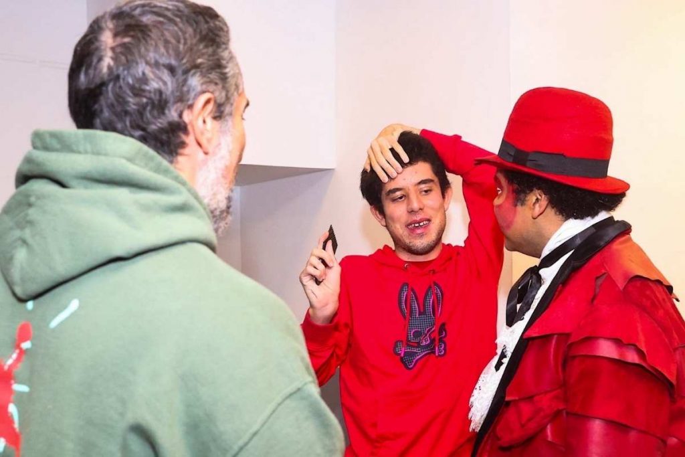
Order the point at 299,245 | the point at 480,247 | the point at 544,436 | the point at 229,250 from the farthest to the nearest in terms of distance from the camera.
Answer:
the point at 229,250
the point at 299,245
the point at 480,247
the point at 544,436

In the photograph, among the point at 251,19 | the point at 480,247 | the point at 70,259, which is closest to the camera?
the point at 70,259

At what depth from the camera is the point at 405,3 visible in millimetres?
1952

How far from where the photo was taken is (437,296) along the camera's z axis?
5.13 ft

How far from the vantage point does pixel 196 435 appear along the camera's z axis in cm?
60

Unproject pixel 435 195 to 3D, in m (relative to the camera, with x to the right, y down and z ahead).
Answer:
(0.24, -0.09, 1.60)

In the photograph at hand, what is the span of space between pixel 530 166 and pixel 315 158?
3.89 feet

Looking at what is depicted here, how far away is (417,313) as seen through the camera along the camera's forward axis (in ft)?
5.11

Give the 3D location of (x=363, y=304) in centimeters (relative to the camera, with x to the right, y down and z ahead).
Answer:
(6, 20, 162)

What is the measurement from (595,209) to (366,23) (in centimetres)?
124

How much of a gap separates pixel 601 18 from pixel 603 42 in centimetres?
7

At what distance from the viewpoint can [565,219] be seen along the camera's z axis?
3.86ft

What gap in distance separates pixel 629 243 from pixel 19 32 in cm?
230

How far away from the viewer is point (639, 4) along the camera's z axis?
1.78m

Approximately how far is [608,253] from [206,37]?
2.53 ft

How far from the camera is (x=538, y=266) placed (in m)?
1.21

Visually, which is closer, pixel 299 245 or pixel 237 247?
pixel 299 245

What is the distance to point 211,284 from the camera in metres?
0.62

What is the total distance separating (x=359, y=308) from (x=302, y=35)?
1099 millimetres

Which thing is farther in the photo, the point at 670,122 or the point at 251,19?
the point at 251,19

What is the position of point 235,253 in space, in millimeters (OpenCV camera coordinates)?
(-521, 120, 2977)

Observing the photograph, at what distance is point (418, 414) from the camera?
1452 mm

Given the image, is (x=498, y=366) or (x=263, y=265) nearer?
(x=498, y=366)
